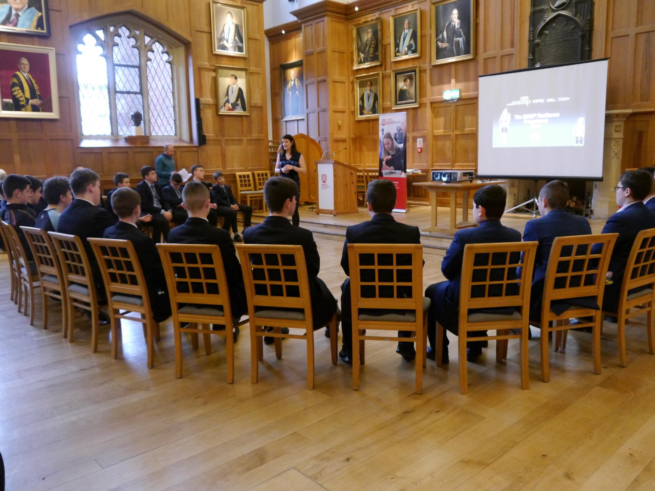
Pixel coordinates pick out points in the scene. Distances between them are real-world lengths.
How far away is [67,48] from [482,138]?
717 cm

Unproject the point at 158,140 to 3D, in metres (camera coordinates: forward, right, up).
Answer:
(10.02, -3.27, 2.03)

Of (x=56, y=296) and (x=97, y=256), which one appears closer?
(x=97, y=256)

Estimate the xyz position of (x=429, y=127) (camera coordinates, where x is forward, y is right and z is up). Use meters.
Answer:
(10.39, 2.04, 2.36)

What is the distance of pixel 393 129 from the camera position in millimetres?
9453

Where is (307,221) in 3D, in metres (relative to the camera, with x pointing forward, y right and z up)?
(8.88, -0.35, 0.42)

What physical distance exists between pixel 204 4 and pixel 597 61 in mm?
7030

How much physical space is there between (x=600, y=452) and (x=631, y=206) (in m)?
1.76

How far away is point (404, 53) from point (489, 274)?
29.3ft

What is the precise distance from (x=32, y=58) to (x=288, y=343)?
24.2 feet

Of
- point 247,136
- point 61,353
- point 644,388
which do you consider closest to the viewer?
point 644,388

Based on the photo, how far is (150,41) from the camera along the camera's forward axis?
9.80 meters

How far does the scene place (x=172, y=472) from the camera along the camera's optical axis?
2045 millimetres

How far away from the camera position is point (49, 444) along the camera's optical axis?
227 cm

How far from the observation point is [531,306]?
114 inches

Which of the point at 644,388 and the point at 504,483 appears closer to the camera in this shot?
the point at 504,483

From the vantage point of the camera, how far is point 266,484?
1949 millimetres

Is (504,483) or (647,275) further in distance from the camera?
(647,275)

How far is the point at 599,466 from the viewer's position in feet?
6.54

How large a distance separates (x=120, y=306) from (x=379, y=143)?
7420 mm

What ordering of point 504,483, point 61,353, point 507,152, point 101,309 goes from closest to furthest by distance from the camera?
point 504,483 → point 61,353 → point 101,309 → point 507,152

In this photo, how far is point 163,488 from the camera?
6.37 ft

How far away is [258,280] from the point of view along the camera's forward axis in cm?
276
